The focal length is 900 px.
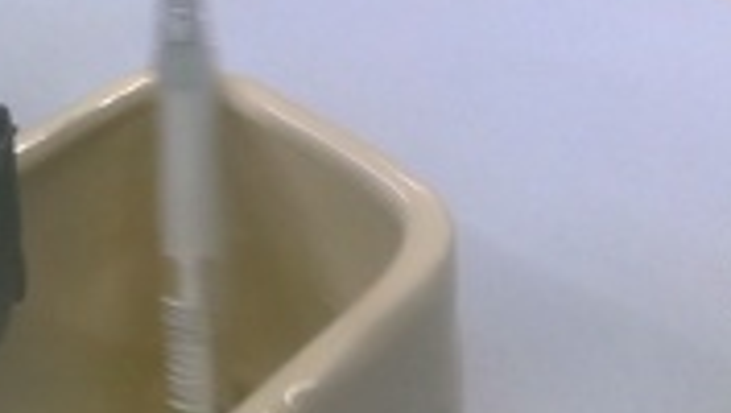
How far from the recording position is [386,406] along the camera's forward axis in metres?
0.133

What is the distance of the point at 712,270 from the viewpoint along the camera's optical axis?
0.264m

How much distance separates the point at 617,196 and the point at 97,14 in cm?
24.0

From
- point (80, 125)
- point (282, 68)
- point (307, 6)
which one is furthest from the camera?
point (307, 6)

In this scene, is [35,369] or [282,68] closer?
[35,369]

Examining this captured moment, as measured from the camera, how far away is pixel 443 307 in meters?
0.136

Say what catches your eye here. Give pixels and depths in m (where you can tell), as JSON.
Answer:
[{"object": "pen", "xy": [187, 200]}, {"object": "cup", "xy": [295, 386], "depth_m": 0.117}]

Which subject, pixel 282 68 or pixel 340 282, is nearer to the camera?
pixel 340 282

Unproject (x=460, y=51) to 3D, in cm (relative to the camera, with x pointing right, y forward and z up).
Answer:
(3.7, 34.9, 6.1)

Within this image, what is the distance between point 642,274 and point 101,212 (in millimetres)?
159

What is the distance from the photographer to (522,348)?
0.819 ft

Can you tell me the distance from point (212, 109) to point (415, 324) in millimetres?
62

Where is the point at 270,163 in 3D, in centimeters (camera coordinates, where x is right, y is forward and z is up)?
(-1.7, 16.4, 0.8)

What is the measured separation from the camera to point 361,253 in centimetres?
15.4

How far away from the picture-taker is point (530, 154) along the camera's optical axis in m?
0.303

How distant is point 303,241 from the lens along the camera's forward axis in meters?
0.168

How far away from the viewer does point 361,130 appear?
1.047 feet

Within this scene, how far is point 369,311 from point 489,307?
14.0 centimetres
